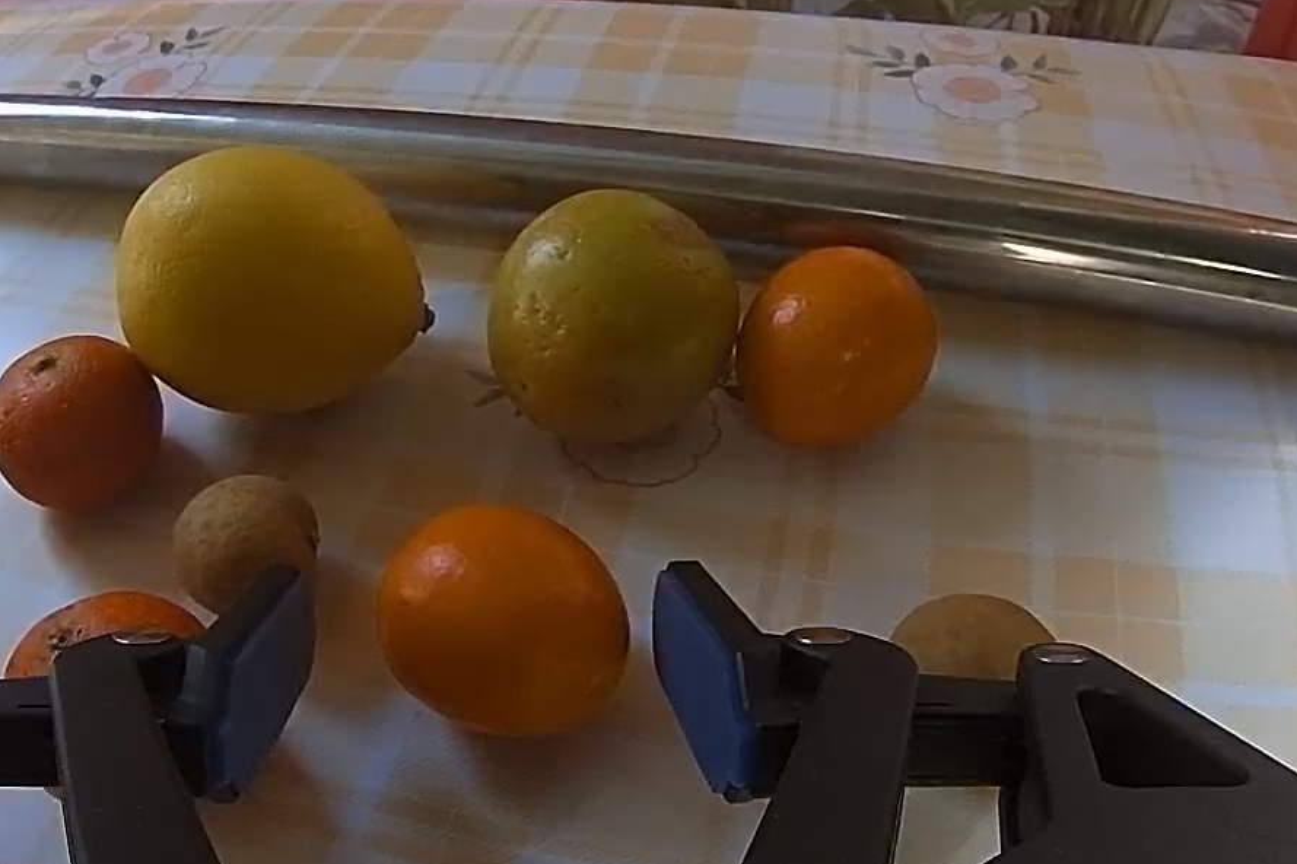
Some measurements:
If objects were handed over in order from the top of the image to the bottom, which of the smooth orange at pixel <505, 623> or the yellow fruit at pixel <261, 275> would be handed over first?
the yellow fruit

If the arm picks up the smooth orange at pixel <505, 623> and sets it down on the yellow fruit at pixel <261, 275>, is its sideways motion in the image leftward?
yes

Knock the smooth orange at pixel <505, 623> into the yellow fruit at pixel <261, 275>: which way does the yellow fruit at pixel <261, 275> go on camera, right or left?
left

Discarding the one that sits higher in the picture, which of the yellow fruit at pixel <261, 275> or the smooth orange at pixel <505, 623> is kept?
the smooth orange

